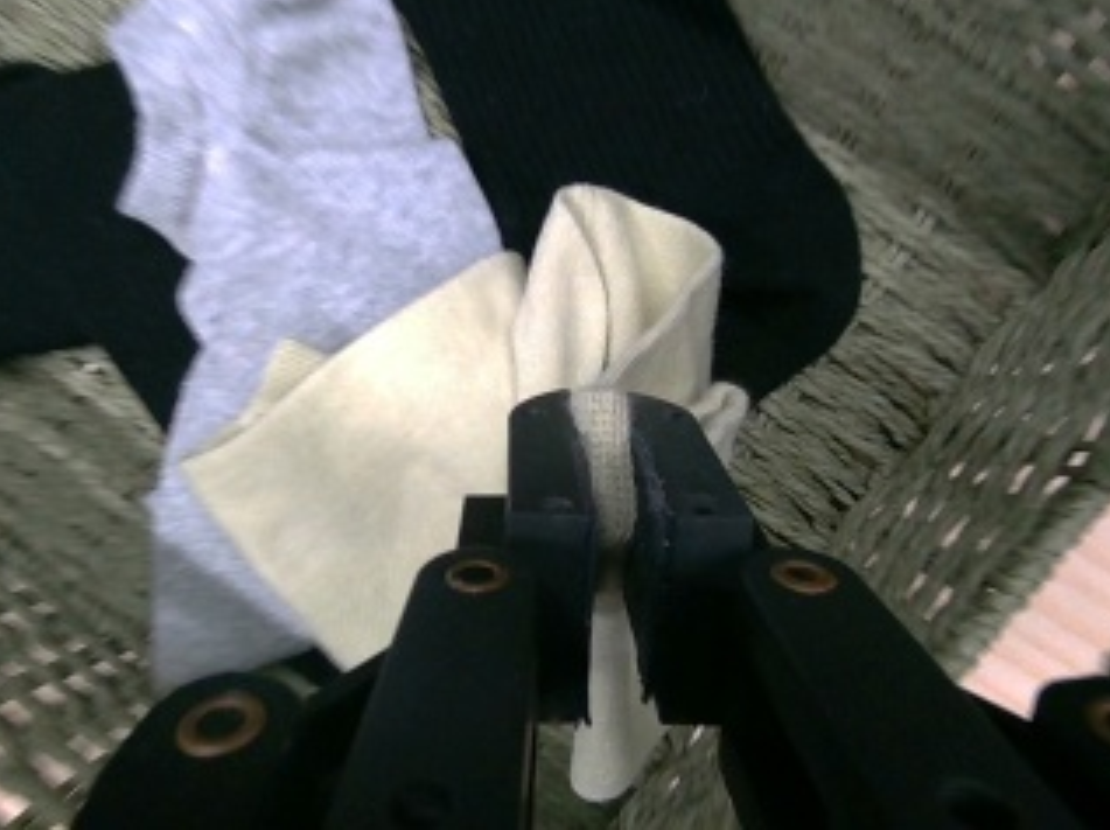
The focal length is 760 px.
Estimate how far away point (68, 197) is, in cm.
18.5
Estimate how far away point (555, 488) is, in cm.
8.4
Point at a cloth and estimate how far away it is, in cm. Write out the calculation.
Location: (362, 446)
Endpoints: (241, 548), (719, 276)
Apparent size = √((719 - 241)² + (548 - 276)²) = 550 px
True size ≈ 11.3 cm
Distance = focal length × true size / apparent size = 760 × 11.3 / 550 = 15.6 cm
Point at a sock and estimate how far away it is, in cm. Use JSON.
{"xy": [5, 264], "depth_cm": 19.1}
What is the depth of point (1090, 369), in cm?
14.2
